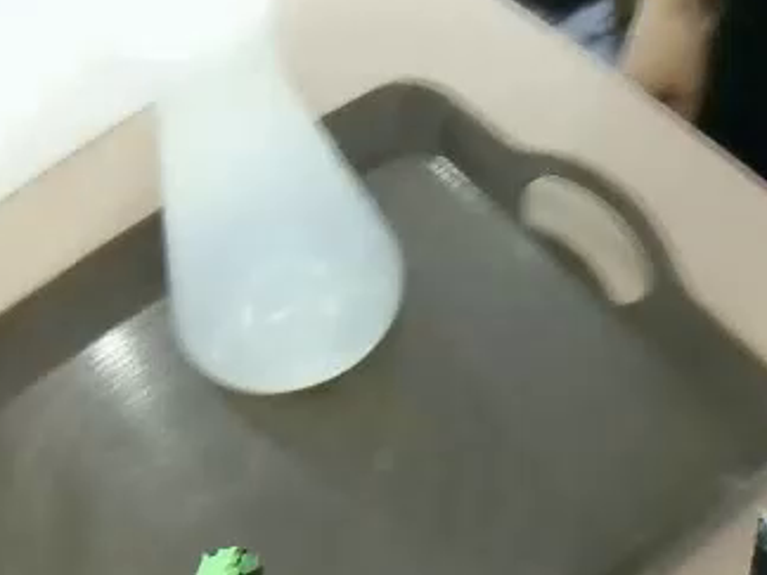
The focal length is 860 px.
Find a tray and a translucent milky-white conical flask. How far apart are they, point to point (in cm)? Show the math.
Tray: pixel (453, 505), depth ≈ 34.4 cm
Translucent milky-white conical flask: pixel (285, 261), depth ≈ 32.1 cm
Offset across the image ≈ 11.5 cm
Depth offset = 34.4 − 32.1 = 2.3 cm
Straight-line distance = √(offset across the image² + depth offset²) = √(11.5² + 2.3²) = 11.7 cm
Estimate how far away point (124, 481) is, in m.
0.354
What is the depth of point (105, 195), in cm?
45.1
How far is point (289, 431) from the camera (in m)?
0.365
